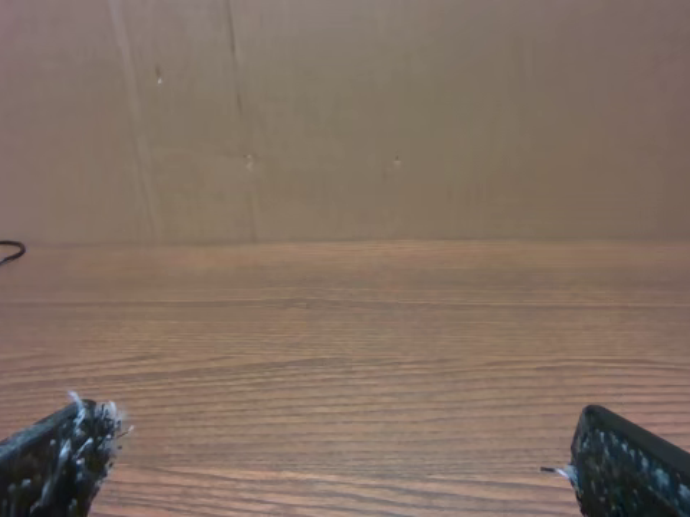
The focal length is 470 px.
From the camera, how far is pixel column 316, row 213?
As far as I can tell, pixel column 316, row 213 is 62.6 cm from the camera.
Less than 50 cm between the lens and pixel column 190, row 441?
yes
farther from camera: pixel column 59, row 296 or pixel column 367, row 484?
Of pixel column 59, row 296 and pixel column 367, row 484, the more distant from the viewpoint is pixel column 59, row 296.
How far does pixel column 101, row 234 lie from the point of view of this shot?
Seen from the camera, pixel column 101, row 234 lies at a depth of 66.5 cm.
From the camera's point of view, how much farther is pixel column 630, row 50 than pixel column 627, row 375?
How much farther pixel column 630, row 50 is than pixel column 627, row 375 from the camera: 14.8 cm.
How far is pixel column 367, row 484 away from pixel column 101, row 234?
A straight line from pixel column 367, row 484 to pixel column 101, row 234 would be 54.9 cm long.
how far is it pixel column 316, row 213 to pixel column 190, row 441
Between pixel column 316, row 213 and pixel column 190, row 441, the distance is 36.0 cm.
